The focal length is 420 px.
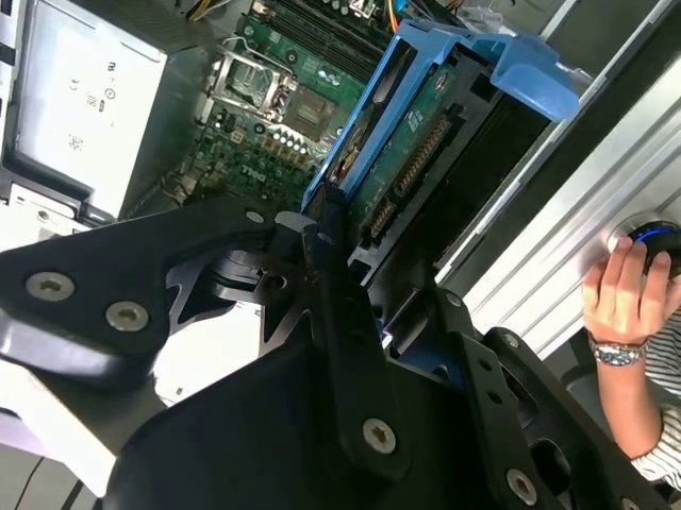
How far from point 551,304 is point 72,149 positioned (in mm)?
542

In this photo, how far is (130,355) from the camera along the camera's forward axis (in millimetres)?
63

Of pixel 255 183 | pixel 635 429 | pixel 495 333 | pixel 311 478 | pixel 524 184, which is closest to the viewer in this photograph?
pixel 311 478

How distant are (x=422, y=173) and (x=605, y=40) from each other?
0.906 ft

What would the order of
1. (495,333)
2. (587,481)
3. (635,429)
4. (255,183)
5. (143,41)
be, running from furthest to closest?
(635,429)
(255,183)
(143,41)
(495,333)
(587,481)

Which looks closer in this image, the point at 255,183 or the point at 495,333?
the point at 495,333

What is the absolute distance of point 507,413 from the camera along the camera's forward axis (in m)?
0.081

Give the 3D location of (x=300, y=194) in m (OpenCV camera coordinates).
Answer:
(-0.041, -0.062, 0.455)

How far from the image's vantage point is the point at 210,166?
1.446 ft

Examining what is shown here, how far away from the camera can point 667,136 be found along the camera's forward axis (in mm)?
427

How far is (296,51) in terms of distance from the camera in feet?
1.255

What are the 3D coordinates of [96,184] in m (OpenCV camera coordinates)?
(-0.175, -0.050, 0.303)

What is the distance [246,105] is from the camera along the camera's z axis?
406 mm

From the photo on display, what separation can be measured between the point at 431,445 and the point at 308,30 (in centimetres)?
37.4

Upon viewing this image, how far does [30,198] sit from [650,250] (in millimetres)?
571

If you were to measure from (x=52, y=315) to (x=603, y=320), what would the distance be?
560 millimetres

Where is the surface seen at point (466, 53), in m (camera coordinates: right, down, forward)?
(0.035, -0.054, 0.113)

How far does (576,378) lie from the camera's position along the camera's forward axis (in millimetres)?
673

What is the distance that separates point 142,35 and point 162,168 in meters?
0.132

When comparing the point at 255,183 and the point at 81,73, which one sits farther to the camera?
the point at 255,183

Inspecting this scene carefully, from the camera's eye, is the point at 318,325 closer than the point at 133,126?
Yes

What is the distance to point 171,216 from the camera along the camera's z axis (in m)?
0.096

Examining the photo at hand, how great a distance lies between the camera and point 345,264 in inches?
4.27
